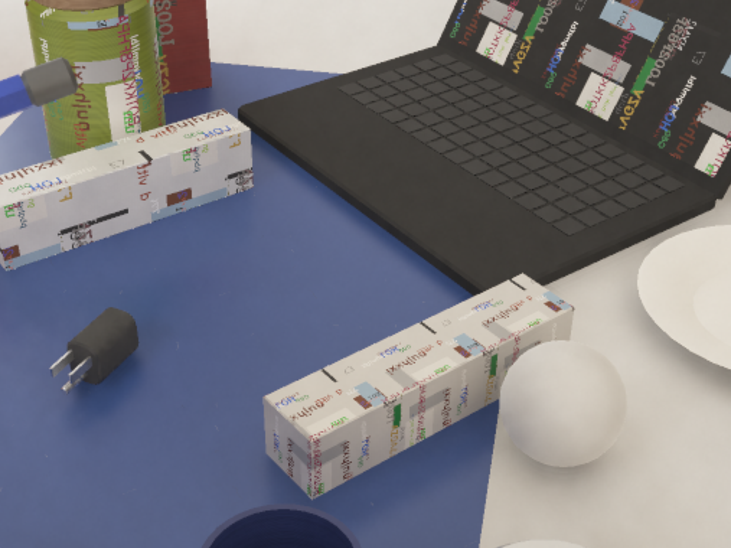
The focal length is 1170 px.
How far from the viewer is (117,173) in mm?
757

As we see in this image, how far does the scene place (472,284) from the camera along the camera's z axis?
721 mm

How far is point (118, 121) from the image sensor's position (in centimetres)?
79.1

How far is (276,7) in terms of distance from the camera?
110.0cm

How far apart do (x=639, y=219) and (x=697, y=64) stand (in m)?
0.13

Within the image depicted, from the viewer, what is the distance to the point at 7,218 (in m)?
0.72

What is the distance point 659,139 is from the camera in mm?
842

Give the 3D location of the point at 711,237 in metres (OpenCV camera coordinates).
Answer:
(0.224, -0.024, 0.759)

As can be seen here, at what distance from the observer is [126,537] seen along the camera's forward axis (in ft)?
1.84

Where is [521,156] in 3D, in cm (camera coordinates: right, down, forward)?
(11.2, -8.5, 84.6)

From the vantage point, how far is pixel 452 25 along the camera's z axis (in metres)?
1.00

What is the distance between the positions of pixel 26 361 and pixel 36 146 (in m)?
0.26

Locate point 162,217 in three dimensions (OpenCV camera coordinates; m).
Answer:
(-0.139, -0.039, 0.795)

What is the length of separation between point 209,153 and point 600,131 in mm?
295

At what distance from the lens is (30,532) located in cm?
56.4
